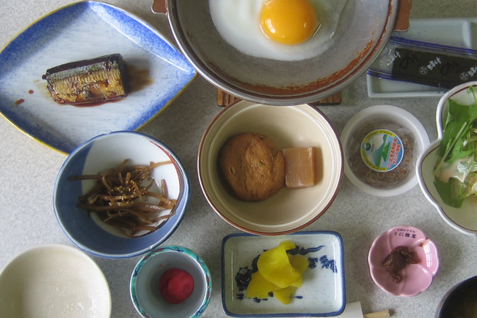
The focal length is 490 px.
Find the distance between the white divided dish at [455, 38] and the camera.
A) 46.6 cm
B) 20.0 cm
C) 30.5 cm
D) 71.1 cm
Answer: A) 46.6 cm
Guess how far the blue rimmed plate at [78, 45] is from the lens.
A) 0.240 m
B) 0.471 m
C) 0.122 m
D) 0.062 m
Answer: B) 0.471 m
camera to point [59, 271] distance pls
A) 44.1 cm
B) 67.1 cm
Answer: A) 44.1 cm
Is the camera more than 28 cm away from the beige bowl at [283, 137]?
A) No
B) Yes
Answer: B) Yes
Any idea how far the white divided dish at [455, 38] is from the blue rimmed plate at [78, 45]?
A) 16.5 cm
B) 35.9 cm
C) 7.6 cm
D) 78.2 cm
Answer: B) 35.9 cm
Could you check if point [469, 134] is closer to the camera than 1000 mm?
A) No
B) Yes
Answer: B) Yes
